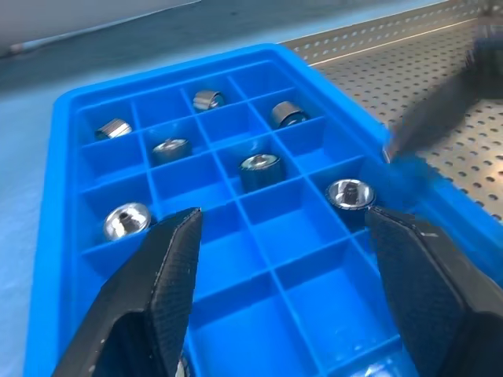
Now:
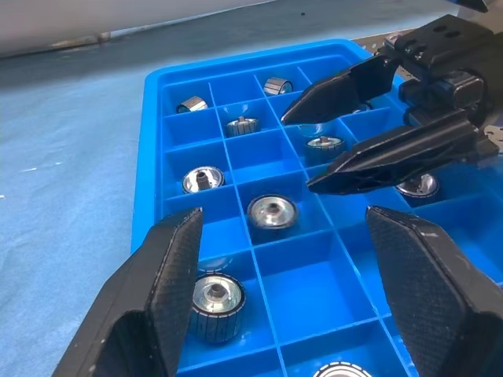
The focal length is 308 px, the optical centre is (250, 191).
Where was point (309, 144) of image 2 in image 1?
[243, 165]
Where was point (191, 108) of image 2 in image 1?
[110, 134]
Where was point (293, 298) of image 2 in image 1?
[236, 350]
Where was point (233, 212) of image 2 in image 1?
hidden
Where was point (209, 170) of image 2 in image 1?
[134, 207]
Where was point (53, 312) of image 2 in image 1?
out of view
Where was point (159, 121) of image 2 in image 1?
[70, 155]
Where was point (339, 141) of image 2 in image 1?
[274, 160]
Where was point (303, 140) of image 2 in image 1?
[237, 161]
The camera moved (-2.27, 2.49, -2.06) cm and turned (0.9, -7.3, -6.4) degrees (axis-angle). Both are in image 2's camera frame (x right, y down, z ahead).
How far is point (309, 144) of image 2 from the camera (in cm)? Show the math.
Same point in image 1: (243, 165)
Lens distortion: small
Corrected for the turn = (243, 165) rotated by (-0.9, 7.3, 6.4) degrees = (285, 171)
Shift in y = 171 - 144 = 27 px
Pixels from centre = 171 - 191 = -20 px
Depth = (focal length * move down - pixels from centre * move ahead) / shift = (308 * 2.49 - (-20) * (-2.06)) / 27 = (766.92 - 41.2) / 27 = 725.72 / 27 = 26.9 cm
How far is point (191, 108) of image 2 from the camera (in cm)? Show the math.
Same point in image 1: (110, 134)
Lens distortion: small
Corrected for the turn = (110, 134) rotated by (-0.9, 7.3, 6.4) degrees = (162, 129)
Shift in x = 162 - 191 = -29 px
Pixels from centre = 162 - 250 = -88 px
Depth = (focal length * move right - pixels from centre * move ahead) / shift = (308 * (-2.27) - (-88) * (-2.06)) / (-29) = (-699.16 - 181.28) / (-29) = -880.44 / (-29) = 30.4 cm
